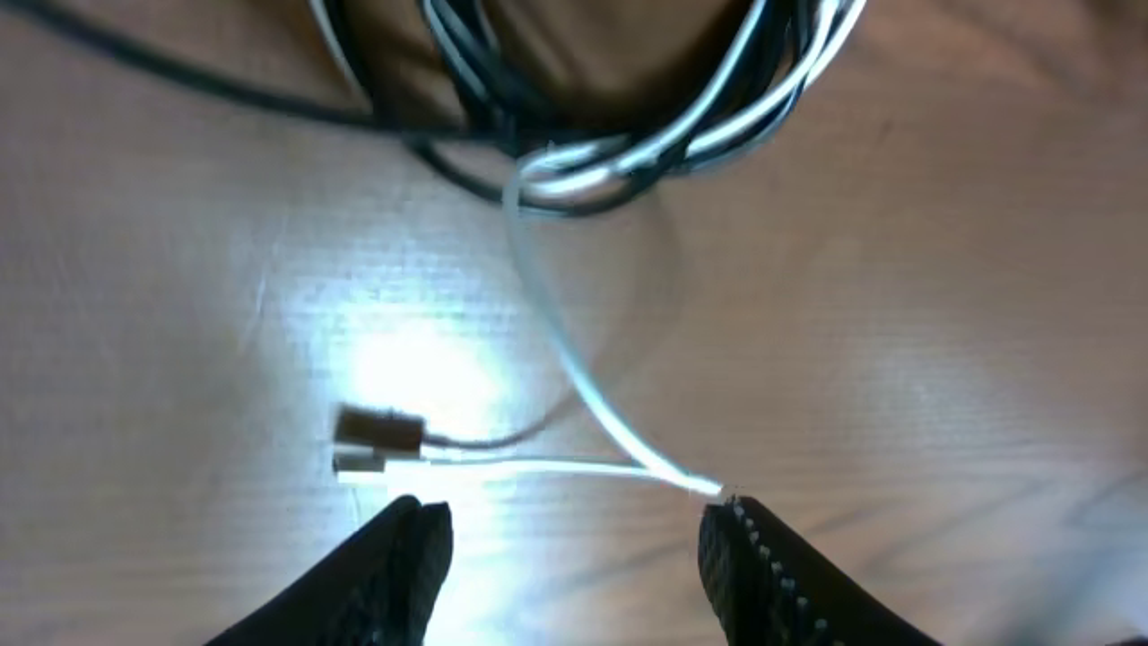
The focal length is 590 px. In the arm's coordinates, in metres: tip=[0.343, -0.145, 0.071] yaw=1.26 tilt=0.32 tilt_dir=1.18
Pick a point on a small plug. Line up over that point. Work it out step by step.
Small plug: pixel (375, 440)
Spot straight below the gripper: (486, 315)
Error right in the picture ≈ -0.035 m
Error up in the picture ≈ -0.038 m
Picture right, in the arm's axes = (cos(yaw), sin(yaw)) = (cos(1.26), sin(1.26)) = (0.306, 0.952)
Picture up, in the arm's axes = (-sin(yaw), cos(yaw)) = (-0.952, 0.306)
Move = error right · picture right + error up · picture up = -0.035 · (0.306, 0.952) + (-0.038) · (-0.952, 0.306) = (0.025, -0.045) m
Target = tip + move = (0.343, -0.145) + (0.025, -0.045) = (0.368, -0.190) m
Length of the move = √(0.025² + (-0.045)²) = 0.051 m
Lined up before the move (within 0.02 m)? 0.051 ≥ 0.02, so no
